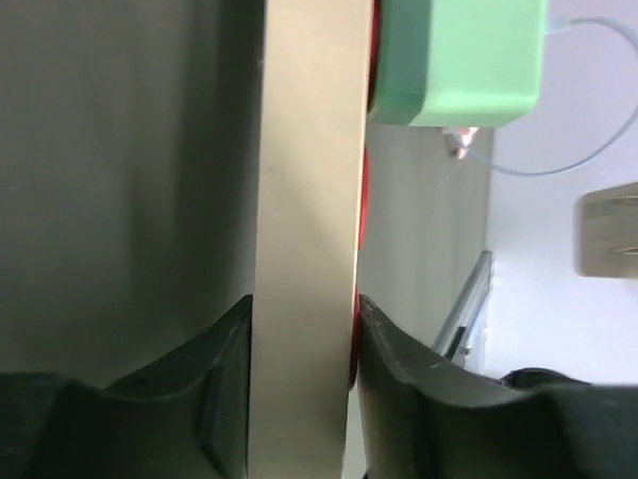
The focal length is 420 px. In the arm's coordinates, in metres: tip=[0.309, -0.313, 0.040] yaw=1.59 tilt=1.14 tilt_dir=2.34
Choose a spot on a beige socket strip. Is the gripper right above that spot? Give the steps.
Beige socket strip: at (317, 34)
Going straight down, the gripper lands at: (243, 291)
Gap right in the image ≈ -0.019 m, after correcting for the viewing angle (in raw pixels, the point is right of the landing spot)
Gap up in the image ≈ 0.082 m
Image right, in the arm's axes = (cos(yaw), sin(yaw)) = (cos(1.59), sin(1.59)) = (-0.019, 1.000)
Image up, in the arm's axes = (-sin(yaw), cos(yaw)) = (-1.000, -0.019)
Move = gap right × image right + gap up × image up = -0.019 × (-0.019, 1.000) + 0.082 × (-1.000, -0.019) = (-0.082, -0.021) m
New position = tip + move = (0.309, -0.313) + (-0.082, -0.021) = (0.227, -0.334) m
Length of the move = √((-0.082)² + (-0.021)²) = 0.085 m
Lined up (within 0.02 m)? 0.085 ≥ 0.02, so no
